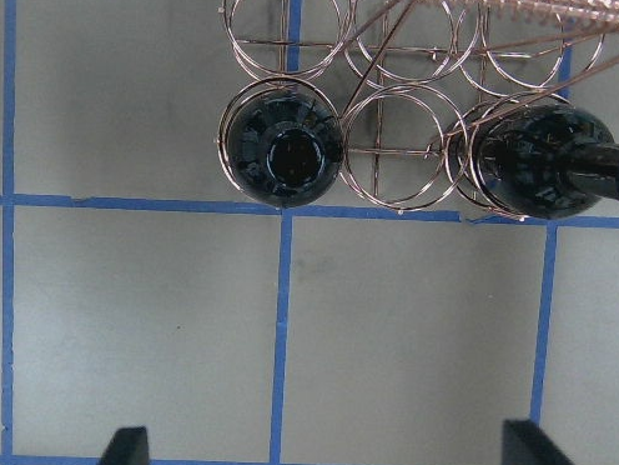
| depth at the point at 0,221 (centimeters) | 49.4 |
| depth at the point at 402,145 (centimeters) | 50.9 |
| depth at the point at 288,260 (centimeters) | 51.3 |
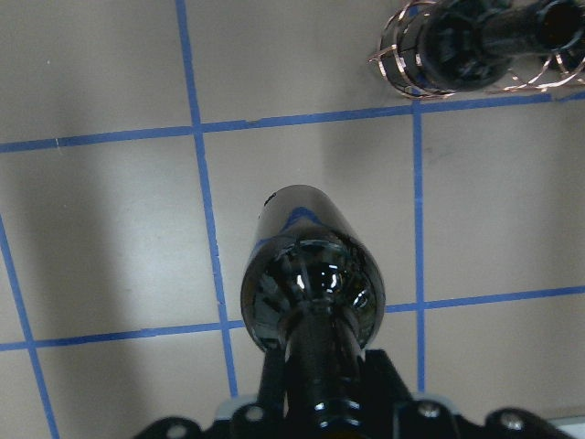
| depth at the point at 79,206 (centimeters) | 48.1 |
| depth at the point at 477,273 (centimeters) | 52.0 |
| depth at the point at 345,58 (centimeters) | 45.5 |
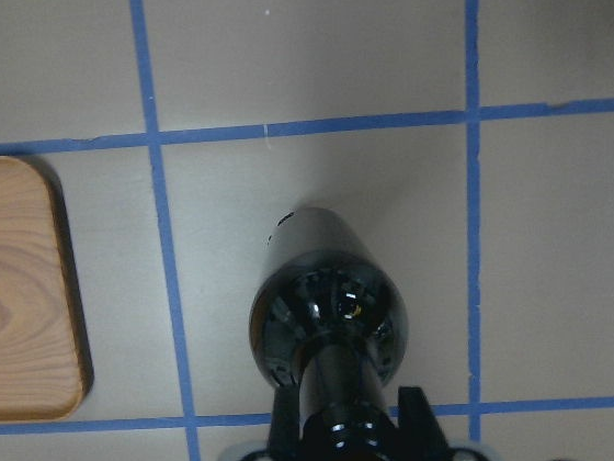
| depth at the point at 352,424 (centimeters) | 13.5 |
| depth at the point at 432,425 (centimeters) | 13.3 |
| depth at the point at 98,150 (centimeters) | 39.5 |
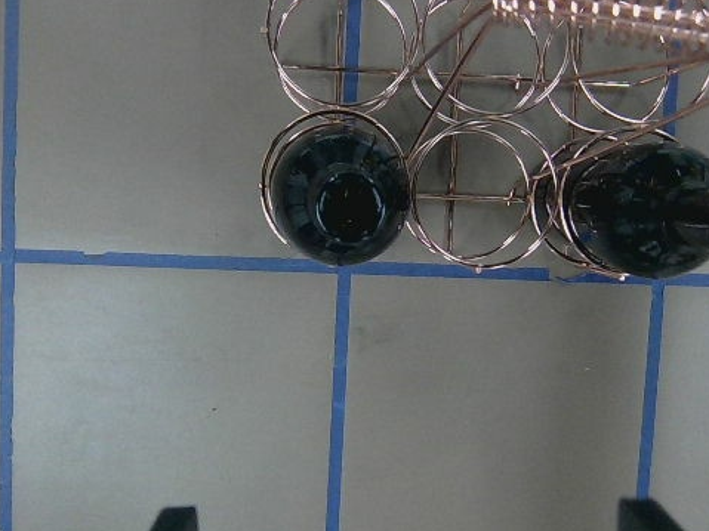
| depth at the point at 358,92 (centimeters) | 49.5 |
| depth at the point at 493,511 (centimeters) | 52.4 |
| depth at the point at 503,144 (centimeters) | 46.5 |
